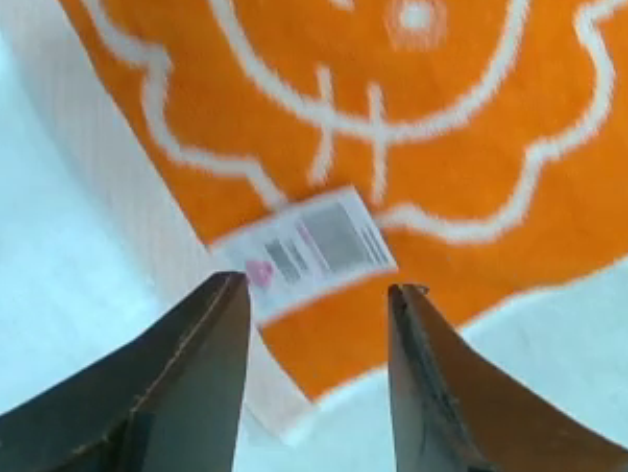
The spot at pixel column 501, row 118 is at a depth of 241 mm.
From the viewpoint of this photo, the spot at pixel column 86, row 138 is 222 mm away.
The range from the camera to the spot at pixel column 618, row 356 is 285 mm.
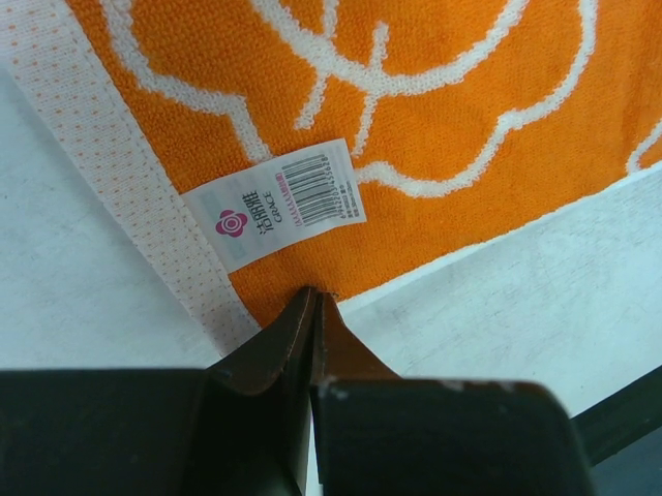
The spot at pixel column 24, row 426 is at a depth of 31 mm.
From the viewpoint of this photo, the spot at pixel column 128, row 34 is 89 mm away.
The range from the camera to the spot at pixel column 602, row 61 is 132 mm.
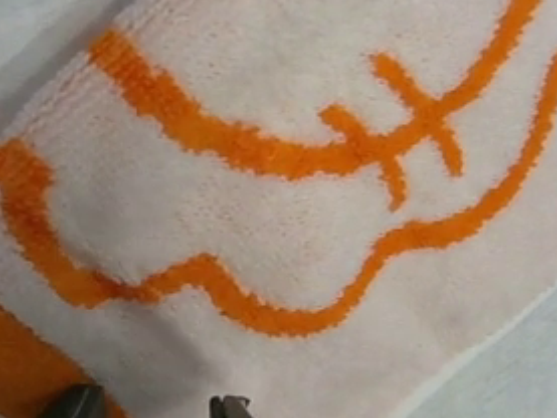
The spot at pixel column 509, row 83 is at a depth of 169 mm.
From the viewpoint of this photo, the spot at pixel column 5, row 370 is 131 mm away.
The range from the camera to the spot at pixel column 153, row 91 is 128 mm.
